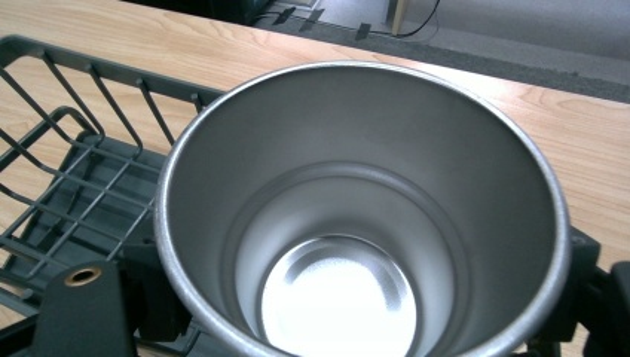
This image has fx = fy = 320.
Can you see the basket?
Yep
